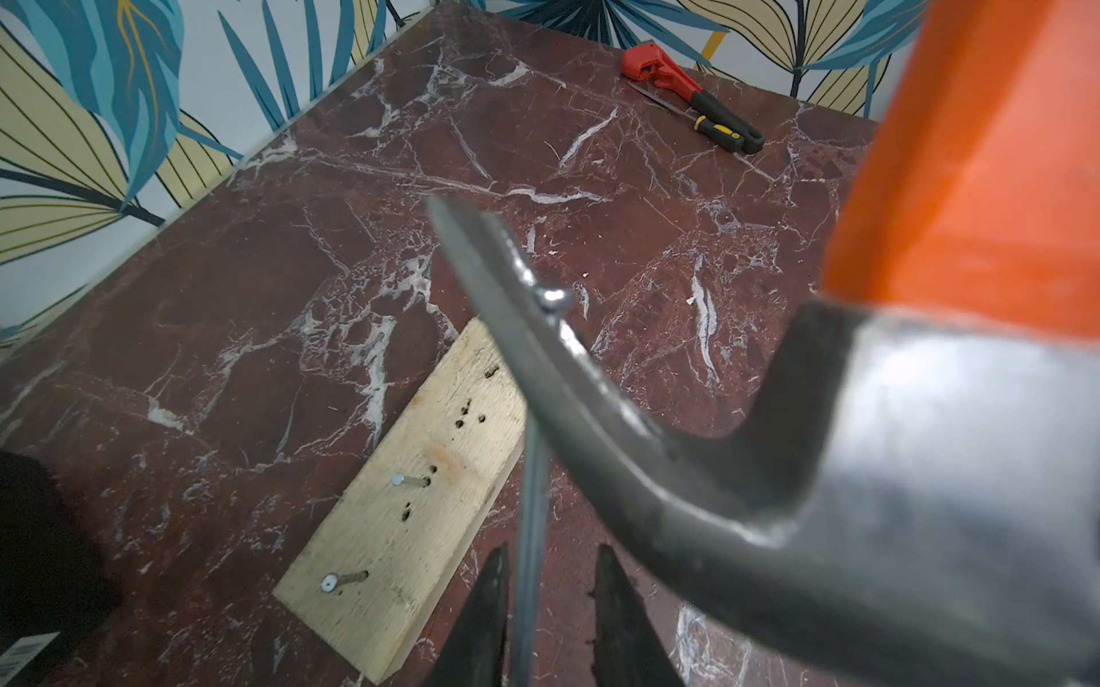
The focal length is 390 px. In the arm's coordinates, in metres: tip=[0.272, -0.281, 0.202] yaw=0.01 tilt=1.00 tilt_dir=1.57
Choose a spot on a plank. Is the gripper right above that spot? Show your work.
Plank: pixel (405, 522)
Going straight down, the gripper lands at: (549, 559)
Offset right in the picture ~ -0.086 m
Offset up in the picture ~ 0.026 m
Picture right, in the arm's axes = (cos(yaw), sin(yaw)) = (cos(0.01), sin(0.01)) = (1.000, 0.010)
Picture up, in the arm's axes = (-sin(yaw), cos(yaw)) = (-0.010, 1.000)
Move = offset right * picture right + offset up * picture up = -0.086 * (1.000, 0.010) + 0.026 * (-0.010, 1.000) = (-0.086, 0.025) m
Goal = tip + move = (0.272, -0.281) + (-0.086, 0.025) = (0.186, -0.256) m
Distance to move = sqrt((-0.086)**2 + 0.025**2) = 0.090 m
Lined up (within 0.02 m)? 0.090 >= 0.02, so no
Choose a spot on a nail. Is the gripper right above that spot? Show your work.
Nail: pixel (412, 481)
Going straight down, the gripper lands at: (549, 559)
Offset right in the picture ~ -0.086 m
Offset up in the picture ~ 0.048 m
Picture right, in the arm's axes = (cos(yaw), sin(yaw)) = (cos(0.01), sin(0.01)) = (1.000, 0.010)
Picture up, in the arm's axes = (-sin(yaw), cos(yaw)) = (-0.010, 1.000)
Move = offset right * picture right + offset up * picture up = -0.086 * (1.000, 0.010) + 0.048 * (-0.010, 1.000) = (-0.086, 0.047) m
Goal = tip + move = (0.272, -0.281) + (-0.086, 0.047) = (0.186, -0.234) m
Distance to move = sqrt((-0.086)**2 + 0.047**2) = 0.098 m
Lined up (within 0.02 m)? 0.098 >= 0.02, so no
